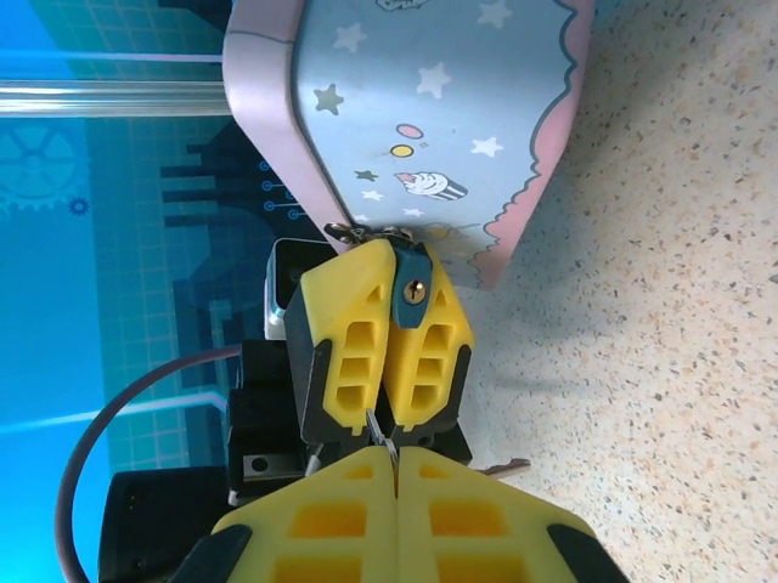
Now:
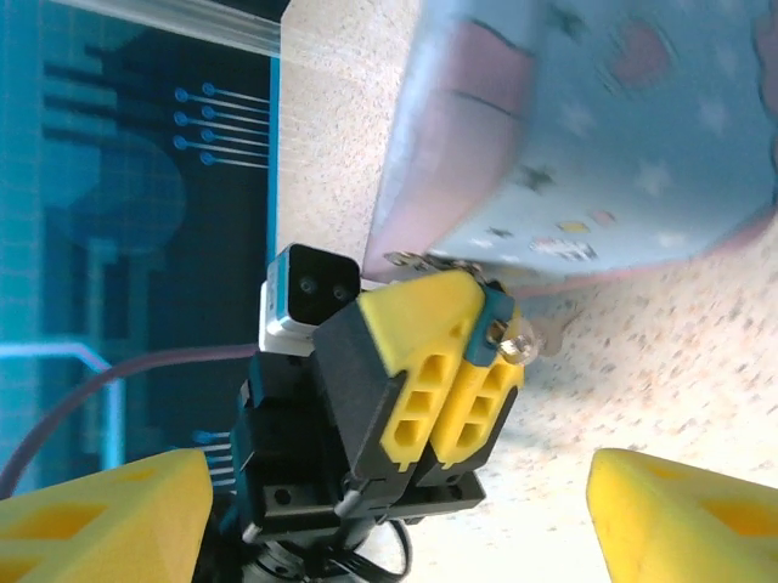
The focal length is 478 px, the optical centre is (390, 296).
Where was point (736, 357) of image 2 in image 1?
[724, 277]
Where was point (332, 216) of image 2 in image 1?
hidden
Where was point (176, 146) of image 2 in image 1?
[267, 209]
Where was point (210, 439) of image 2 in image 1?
hidden
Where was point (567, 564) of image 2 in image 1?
[627, 535]
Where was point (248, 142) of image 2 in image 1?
hidden
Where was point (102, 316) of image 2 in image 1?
[227, 366]
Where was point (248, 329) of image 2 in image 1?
hidden
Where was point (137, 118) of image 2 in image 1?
[233, 193]
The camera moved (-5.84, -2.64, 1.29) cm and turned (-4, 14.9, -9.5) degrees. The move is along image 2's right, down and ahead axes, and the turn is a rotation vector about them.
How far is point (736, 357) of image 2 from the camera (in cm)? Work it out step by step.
In image 1: (724, 277)
Lens distortion: small
With the camera's turn undone = (724, 277) rotated by (4, -14.9, 9.5) degrees = (566, 287)
Parallax in x = 566 - 736 = -170 px
Pixels from centre = 566 - 390 = 176 px
Depth = (focal length * move right - pixels from centre * move ahead) / parallax = (478 * (-5.84) - 176 * 1.29) / (-170) = (-2791.52 - 227.04) / (-170) = -3018.56 / (-170) = 17.8 cm
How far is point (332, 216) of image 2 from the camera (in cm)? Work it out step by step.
In image 1: hidden, so can't triangulate
Depth by eye: about 52.0 cm
